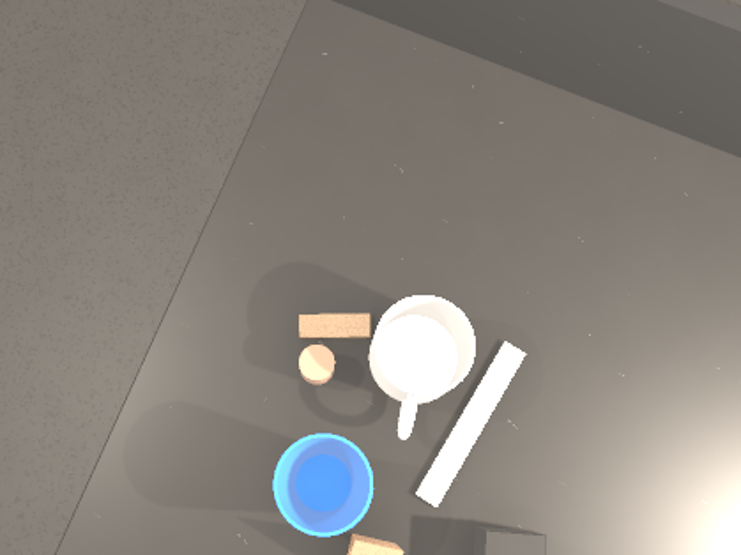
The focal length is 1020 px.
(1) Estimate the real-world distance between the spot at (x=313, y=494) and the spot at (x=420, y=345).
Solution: 0.171 m
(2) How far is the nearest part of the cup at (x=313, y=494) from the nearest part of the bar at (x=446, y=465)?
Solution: 0.056 m
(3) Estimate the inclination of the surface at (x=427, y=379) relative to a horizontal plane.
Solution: 0 deg
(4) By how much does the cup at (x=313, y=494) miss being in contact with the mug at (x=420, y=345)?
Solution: 0.042 m
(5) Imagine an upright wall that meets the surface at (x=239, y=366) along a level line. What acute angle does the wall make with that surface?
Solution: 90 deg
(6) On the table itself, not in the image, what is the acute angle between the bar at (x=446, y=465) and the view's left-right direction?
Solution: 59 deg
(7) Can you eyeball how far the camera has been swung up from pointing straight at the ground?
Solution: 11 deg
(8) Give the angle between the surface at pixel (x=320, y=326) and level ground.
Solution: 0 deg
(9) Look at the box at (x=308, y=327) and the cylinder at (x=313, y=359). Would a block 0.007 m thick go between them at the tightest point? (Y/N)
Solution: Y
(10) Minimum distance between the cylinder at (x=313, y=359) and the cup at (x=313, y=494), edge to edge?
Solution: 0.057 m
